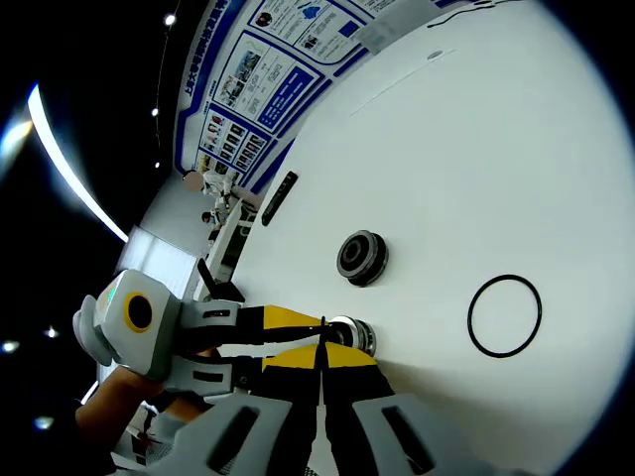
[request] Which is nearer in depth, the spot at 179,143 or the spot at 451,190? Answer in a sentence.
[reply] It looks like the spot at 451,190 is nearer.
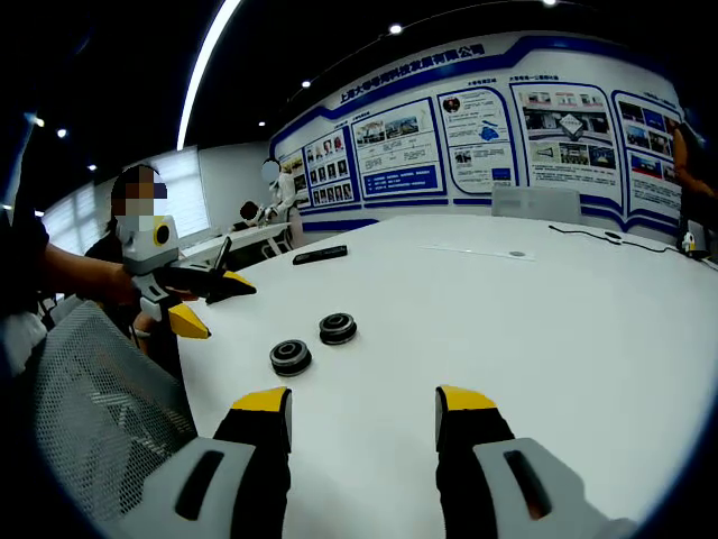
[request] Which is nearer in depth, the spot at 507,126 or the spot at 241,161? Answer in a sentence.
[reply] It looks like the spot at 507,126 is nearer.
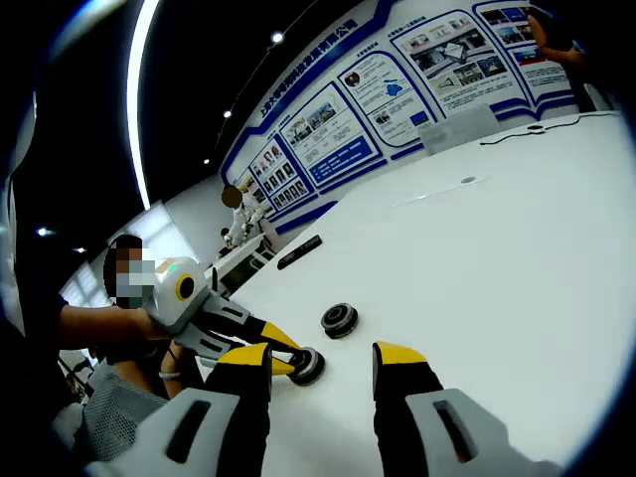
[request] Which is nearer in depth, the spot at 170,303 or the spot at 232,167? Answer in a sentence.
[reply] It looks like the spot at 170,303 is nearer.
